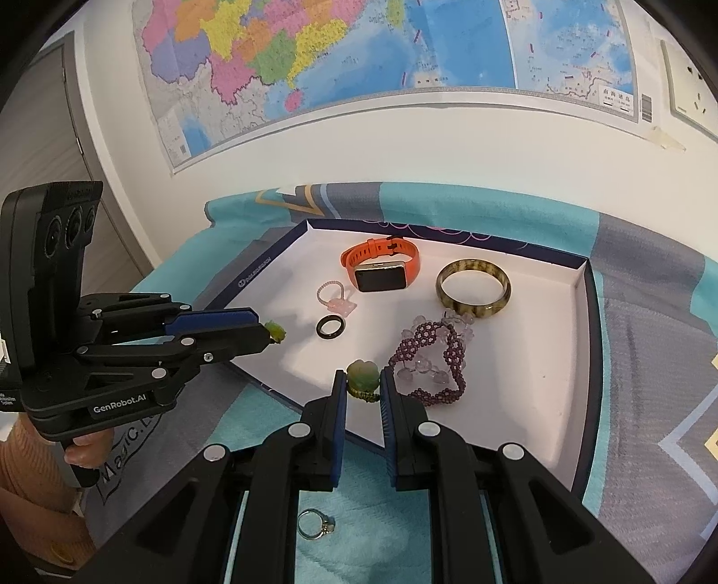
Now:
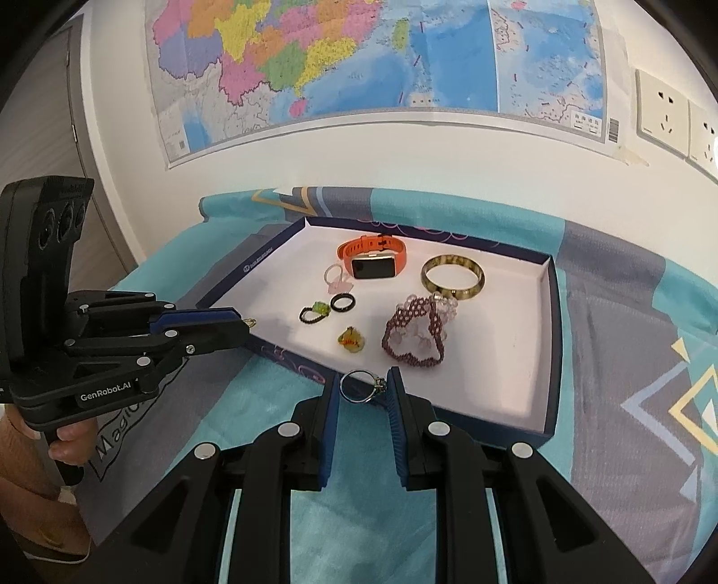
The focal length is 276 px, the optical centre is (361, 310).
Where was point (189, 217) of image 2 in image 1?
[196, 222]
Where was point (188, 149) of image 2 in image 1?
[189, 153]
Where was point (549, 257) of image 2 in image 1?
[585, 260]
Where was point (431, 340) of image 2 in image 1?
[447, 373]
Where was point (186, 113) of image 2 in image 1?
[183, 118]
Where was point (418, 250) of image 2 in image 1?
[434, 254]
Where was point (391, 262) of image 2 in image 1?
[401, 271]
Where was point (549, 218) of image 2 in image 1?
[582, 211]
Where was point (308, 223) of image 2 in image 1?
[310, 227]
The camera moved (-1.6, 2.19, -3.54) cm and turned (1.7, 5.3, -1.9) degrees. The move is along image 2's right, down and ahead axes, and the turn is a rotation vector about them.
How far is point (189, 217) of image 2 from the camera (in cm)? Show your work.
Same point in image 1: (196, 222)
Lens distortion: too large to triangulate
Depth ≈ 64.5 cm
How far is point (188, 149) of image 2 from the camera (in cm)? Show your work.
Same point in image 1: (189, 153)
Lens distortion: too large to triangulate
Depth ≈ 47.4 cm
